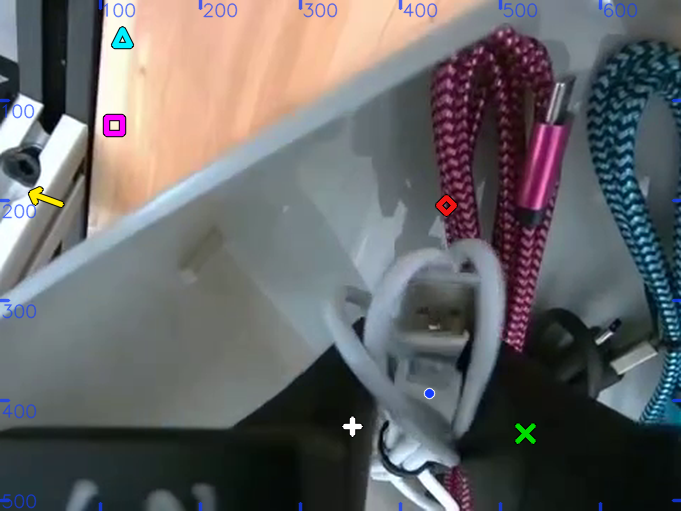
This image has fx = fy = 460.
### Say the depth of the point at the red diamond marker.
I'd estimate 4.3 in.

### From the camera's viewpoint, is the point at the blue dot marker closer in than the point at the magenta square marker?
Yes.

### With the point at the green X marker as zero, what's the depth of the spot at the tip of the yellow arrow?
The spot at the tip of the yellow arrow is 2.6 in farther back.

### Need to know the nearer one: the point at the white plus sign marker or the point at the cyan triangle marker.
The point at the white plus sign marker is the nearer one.

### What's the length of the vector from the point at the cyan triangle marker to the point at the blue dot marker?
Estimated: 4.3 in.

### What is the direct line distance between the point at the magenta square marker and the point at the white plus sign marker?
That's roughly 4.1 in.

